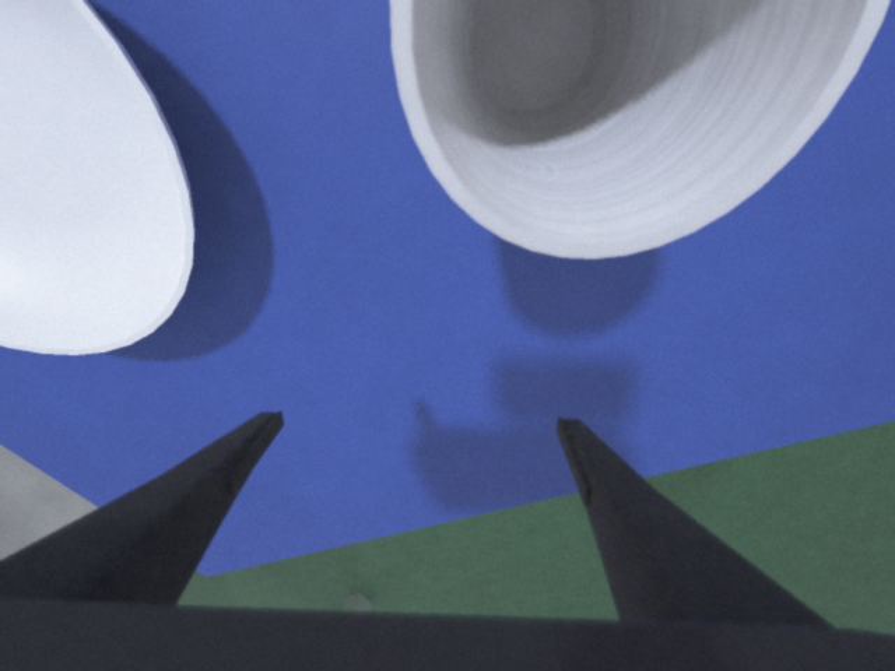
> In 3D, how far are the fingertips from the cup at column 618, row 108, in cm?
about 10.4cm
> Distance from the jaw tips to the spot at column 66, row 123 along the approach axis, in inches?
about 3.3in
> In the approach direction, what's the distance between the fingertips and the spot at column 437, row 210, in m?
about 0.097m
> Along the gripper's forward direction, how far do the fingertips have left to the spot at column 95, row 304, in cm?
about 8.8cm
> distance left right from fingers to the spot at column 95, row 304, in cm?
left: 16.1cm
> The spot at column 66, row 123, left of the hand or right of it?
left
